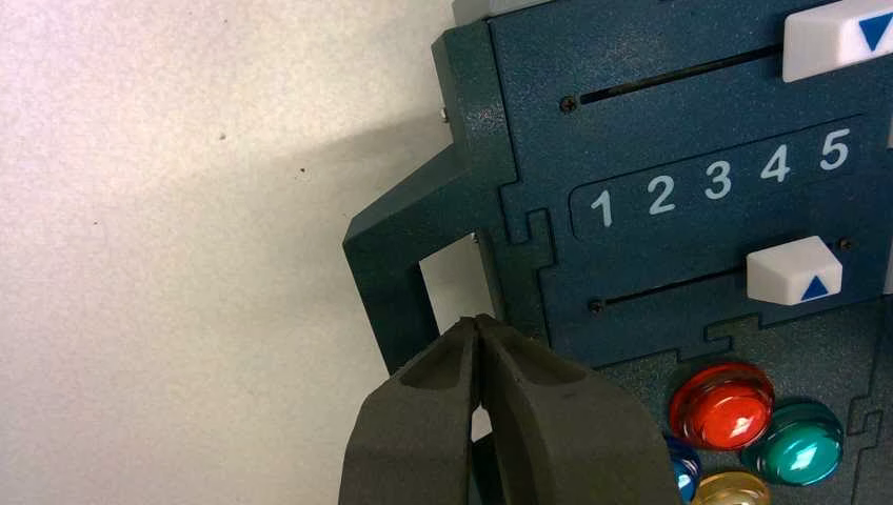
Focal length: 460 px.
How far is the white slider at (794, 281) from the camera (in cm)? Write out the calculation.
Real span ~ 1.6 cm
Edges: (784, 243), (801, 304)
Span in pixels = sqrt((801 - 784)**2 + (304 - 243)**2) = 63 px
Distance from the camera = focal length * real span / span in pixels = 460 * 1.6 / 63 = 11.7 cm
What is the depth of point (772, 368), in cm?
14.2
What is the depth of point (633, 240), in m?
0.121
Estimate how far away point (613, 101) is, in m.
0.107
